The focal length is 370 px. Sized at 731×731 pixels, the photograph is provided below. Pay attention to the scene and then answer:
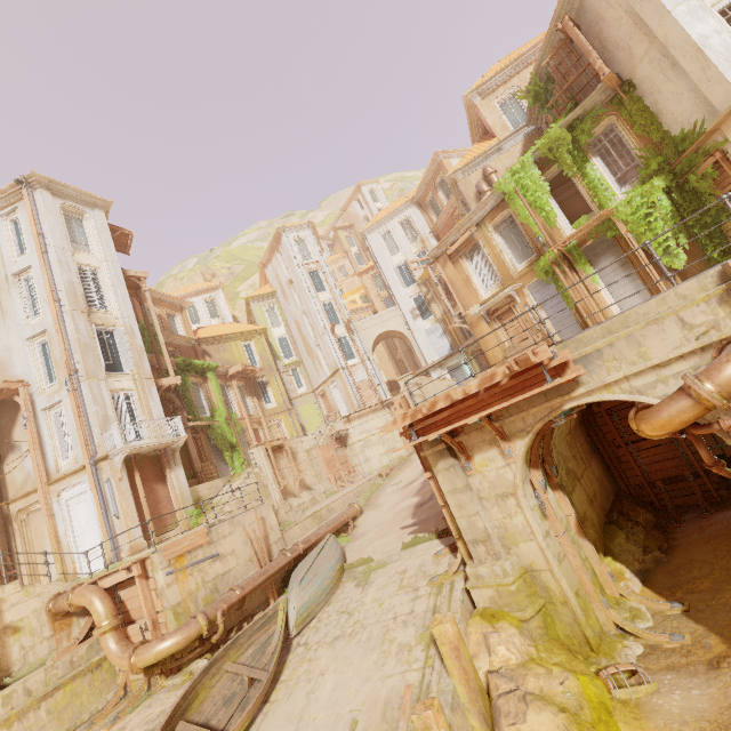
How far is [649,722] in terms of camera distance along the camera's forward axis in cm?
620

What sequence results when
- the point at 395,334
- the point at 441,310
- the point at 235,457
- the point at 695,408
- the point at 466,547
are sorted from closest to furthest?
the point at 695,408
the point at 466,547
the point at 235,457
the point at 441,310
the point at 395,334

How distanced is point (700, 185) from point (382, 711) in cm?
1876

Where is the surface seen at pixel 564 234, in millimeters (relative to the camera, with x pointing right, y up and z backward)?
(9373, 6150, -17188)

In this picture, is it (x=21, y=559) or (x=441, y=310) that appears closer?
(x=21, y=559)

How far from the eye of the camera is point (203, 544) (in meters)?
12.2

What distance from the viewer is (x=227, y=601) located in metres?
11.3

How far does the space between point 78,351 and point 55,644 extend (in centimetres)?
1226

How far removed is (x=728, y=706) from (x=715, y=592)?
321 centimetres

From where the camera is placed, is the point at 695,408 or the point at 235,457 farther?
the point at 235,457

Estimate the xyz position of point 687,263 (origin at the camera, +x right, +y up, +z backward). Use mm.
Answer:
(12666, 4027, -14398)

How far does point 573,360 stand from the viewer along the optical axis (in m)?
7.48

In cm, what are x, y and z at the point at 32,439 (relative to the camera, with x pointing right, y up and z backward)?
(-1539, -340, -1689)

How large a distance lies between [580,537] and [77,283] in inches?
971

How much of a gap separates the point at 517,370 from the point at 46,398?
21.3 meters

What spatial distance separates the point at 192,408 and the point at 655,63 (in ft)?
94.4

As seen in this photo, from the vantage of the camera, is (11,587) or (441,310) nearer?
(11,587)

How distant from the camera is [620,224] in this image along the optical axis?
50.2 feet

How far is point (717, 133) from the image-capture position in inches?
476

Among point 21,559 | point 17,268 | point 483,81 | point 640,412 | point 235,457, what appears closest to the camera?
point 640,412

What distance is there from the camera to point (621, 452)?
14.0 m

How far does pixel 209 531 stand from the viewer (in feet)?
41.5

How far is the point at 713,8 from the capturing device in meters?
11.8
